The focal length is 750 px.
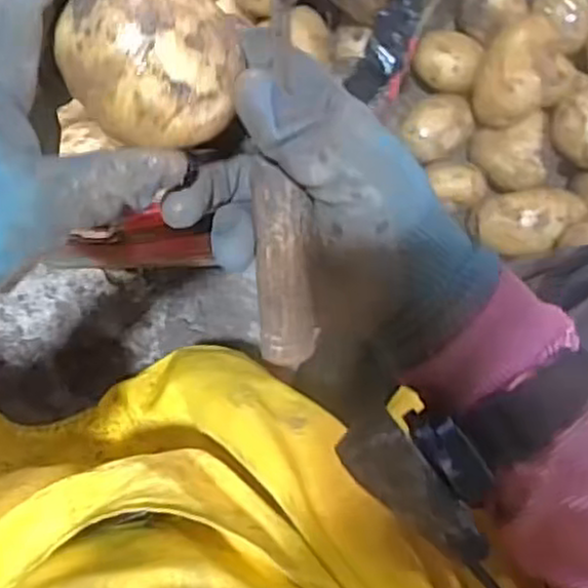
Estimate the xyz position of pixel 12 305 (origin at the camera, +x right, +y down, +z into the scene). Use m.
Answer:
(-0.286, 0.010, 0.737)

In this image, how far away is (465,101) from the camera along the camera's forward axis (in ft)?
2.46

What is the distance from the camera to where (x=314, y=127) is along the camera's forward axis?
0.28 meters

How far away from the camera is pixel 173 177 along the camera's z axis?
0.29 meters

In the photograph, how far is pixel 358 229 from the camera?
0.30 meters

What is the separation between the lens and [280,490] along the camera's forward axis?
42.9 centimetres

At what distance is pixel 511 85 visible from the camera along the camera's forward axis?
0.70 meters

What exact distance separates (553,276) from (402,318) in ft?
0.64

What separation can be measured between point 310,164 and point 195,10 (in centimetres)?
7.2

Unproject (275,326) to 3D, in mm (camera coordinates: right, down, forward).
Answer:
(-10, 14, 342)

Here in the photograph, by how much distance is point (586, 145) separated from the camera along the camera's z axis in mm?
736

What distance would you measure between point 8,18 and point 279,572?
274mm

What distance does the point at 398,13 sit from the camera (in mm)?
510

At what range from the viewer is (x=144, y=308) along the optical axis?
0.76 metres

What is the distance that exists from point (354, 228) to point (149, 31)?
109 mm

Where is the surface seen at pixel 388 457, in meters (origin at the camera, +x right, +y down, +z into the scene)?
(0.036, 0.064, 0.317)
